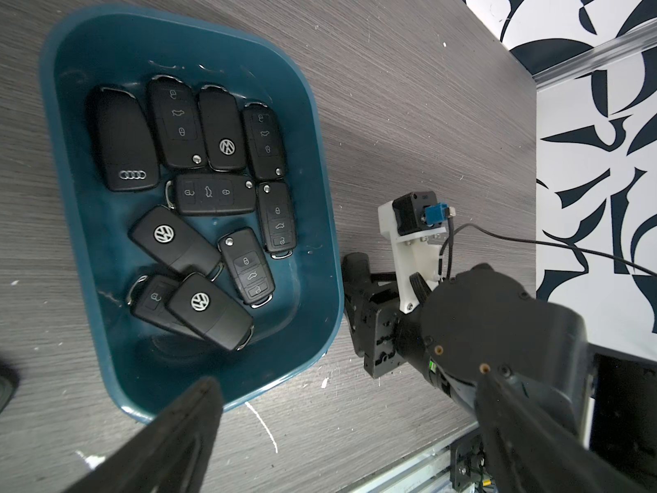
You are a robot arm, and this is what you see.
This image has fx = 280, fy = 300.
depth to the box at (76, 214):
15.3 cm
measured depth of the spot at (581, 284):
62.3 cm
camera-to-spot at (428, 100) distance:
42.8 cm
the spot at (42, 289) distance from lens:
19.5 cm
